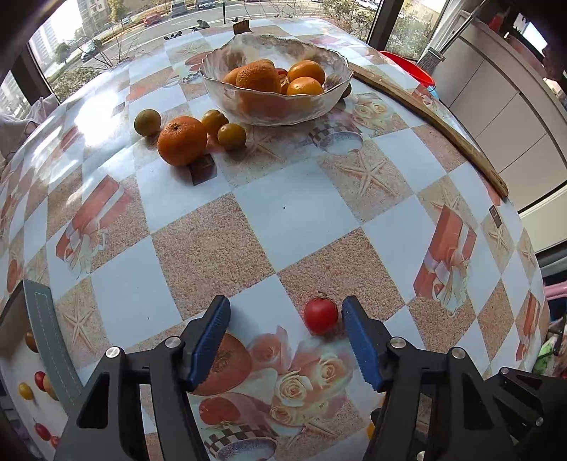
Operator: How far off is the spot at pixel column 186, row 204 from whoever took this picture? No need to be exact. Write numbers in words.
Robot: fourteen centimetres
Operator: Tell me: the spot at pixel column 329, row 359 or the spot at pixel column 460, row 191, which is nearer the camera?
Robot: the spot at pixel column 329, row 359
Operator: What's the camera's distance to the spot at pixel column 101, row 229? No need to be exact. Write numbers in words.
Robot: thirteen centimetres
Operator: From this vantage point, how far off is the spot at pixel column 139, row 314? No need to be exact. Write numbers in words.
Robot: twelve centimetres
